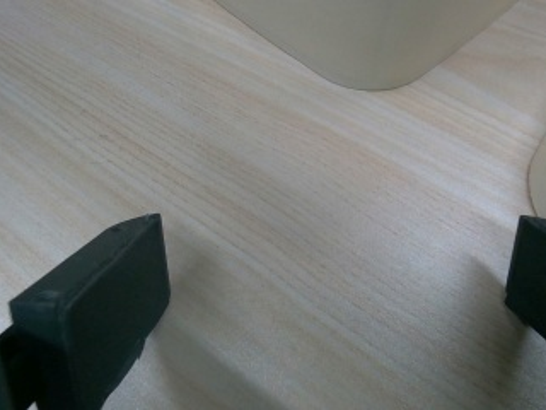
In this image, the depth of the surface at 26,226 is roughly 4.5 inches.
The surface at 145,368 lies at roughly 3.6 inches from the camera.
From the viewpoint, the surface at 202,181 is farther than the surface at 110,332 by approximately 2.0 inches.
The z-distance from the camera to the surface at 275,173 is 4.5 inches.
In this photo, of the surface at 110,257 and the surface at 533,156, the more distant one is the surface at 533,156.
